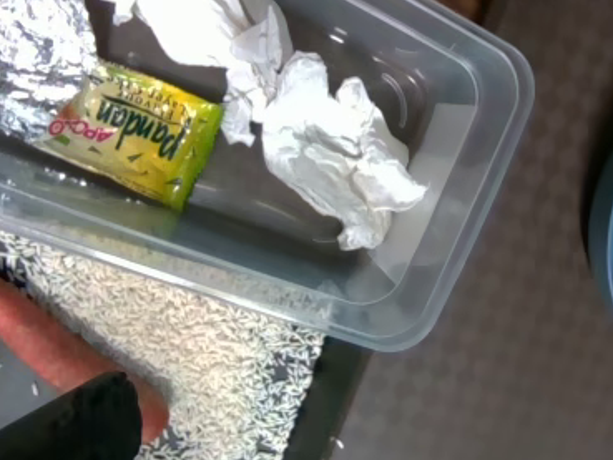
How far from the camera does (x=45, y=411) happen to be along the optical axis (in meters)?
0.082

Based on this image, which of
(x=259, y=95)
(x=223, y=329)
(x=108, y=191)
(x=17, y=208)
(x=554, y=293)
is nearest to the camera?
(x=17, y=208)

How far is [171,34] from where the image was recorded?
0.830ft

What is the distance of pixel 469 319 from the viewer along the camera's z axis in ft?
1.067

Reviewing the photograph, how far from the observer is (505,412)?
1.123 feet

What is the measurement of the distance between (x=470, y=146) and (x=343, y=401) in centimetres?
17.7

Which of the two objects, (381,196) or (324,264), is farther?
(324,264)

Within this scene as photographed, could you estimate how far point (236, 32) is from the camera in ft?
0.783

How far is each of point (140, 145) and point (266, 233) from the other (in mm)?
77

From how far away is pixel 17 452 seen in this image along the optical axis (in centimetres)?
7.2

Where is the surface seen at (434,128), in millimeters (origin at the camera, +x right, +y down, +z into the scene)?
(67, -53, 274)

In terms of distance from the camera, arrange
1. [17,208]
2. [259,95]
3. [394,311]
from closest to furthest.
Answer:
[17,208]
[394,311]
[259,95]

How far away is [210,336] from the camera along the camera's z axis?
305mm

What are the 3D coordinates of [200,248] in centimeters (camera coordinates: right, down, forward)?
(-4.7, 0.8, 25.3)

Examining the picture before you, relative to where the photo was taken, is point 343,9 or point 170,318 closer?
point 343,9

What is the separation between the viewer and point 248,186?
290mm

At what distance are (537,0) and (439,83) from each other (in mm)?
92

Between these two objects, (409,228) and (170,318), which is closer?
(409,228)

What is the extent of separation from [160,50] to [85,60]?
0.109ft

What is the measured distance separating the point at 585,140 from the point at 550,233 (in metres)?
0.061

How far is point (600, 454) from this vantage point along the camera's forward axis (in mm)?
359

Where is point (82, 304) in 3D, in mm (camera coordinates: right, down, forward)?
(-113, 38, 294)

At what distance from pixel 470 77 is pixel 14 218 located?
0.599 feet
